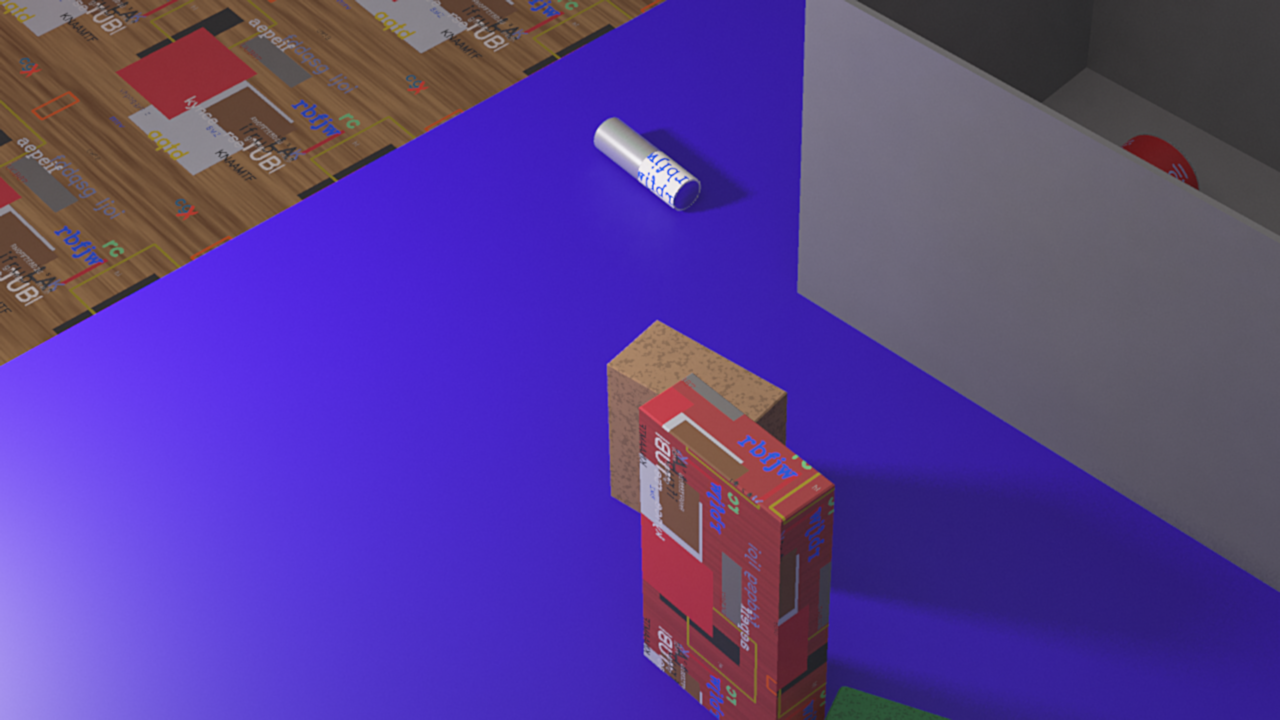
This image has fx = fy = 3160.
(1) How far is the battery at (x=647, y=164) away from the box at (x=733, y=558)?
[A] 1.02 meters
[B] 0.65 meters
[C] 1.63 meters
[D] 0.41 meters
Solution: [D] 0.41 meters
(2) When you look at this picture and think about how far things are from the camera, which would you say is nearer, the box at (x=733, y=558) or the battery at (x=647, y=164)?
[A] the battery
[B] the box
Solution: [B] the box
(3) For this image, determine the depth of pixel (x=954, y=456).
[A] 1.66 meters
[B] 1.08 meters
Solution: [A] 1.66 meters
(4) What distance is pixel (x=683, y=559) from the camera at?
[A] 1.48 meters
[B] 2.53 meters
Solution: [A] 1.48 meters
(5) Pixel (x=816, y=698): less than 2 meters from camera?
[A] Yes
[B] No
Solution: [A] Yes
